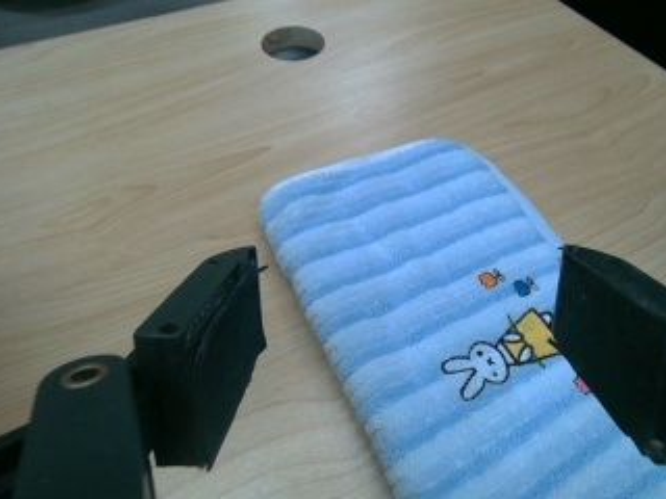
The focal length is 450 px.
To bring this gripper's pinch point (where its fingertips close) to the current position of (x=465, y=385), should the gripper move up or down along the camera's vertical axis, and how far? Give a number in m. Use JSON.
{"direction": "down", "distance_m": 0.049}

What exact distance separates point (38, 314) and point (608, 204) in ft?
1.022

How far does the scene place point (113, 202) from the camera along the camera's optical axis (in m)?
0.262

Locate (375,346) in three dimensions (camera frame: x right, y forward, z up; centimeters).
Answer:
(1.8, 19.1, -4.1)

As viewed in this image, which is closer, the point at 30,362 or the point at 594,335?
the point at 594,335

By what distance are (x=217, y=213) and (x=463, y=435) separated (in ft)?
0.558

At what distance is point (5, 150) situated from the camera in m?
0.287

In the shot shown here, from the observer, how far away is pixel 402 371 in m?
0.186

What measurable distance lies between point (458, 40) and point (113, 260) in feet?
0.988

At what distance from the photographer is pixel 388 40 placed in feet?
1.172

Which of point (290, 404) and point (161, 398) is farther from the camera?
point (290, 404)

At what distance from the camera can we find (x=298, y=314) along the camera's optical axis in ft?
0.720

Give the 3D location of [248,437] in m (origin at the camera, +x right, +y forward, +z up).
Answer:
(-0.034, 0.188, -0.077)

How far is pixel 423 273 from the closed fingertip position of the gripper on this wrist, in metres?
0.105

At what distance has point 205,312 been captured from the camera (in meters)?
0.076

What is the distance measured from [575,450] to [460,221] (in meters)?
0.116

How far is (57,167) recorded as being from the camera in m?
0.278

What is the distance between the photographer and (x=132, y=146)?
0.288 meters

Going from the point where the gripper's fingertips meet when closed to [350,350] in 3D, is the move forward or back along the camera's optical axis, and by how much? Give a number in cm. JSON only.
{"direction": "forward", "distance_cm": 7.6}

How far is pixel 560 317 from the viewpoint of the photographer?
9.7 cm

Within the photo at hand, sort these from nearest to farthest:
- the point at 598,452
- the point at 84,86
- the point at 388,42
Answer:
the point at 598,452
the point at 84,86
the point at 388,42

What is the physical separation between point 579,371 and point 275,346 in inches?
5.70

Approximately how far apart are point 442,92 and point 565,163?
9.9 cm

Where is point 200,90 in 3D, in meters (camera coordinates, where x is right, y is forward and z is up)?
(-0.091, 0.320, 0.111)

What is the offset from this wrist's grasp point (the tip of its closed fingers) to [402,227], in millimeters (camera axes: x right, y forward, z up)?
(19, 118, 19)

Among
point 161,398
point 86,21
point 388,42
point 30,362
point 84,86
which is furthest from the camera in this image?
point 86,21

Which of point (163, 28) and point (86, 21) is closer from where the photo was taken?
point (163, 28)
